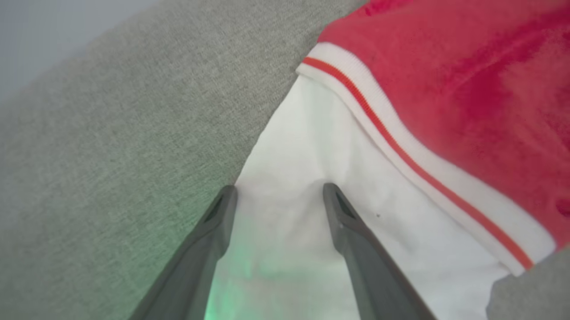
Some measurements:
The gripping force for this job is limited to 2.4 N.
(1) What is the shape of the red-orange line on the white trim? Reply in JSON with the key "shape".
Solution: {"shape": "long narrow stripe"}
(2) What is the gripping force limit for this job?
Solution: The gripping force limit is 2.4 N.
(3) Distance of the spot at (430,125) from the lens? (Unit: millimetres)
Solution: 107 millimeters
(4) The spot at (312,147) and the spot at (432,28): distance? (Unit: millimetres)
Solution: 93 millimeters
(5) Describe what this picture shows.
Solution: Two dark gripper fingers reach over white fabric next to a red cloth with white, striped trim, all lying on a grey fabric surface.
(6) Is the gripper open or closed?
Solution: The gripper is open, with a gap between its two fingers.
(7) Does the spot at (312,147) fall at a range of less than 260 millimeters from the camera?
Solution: yep
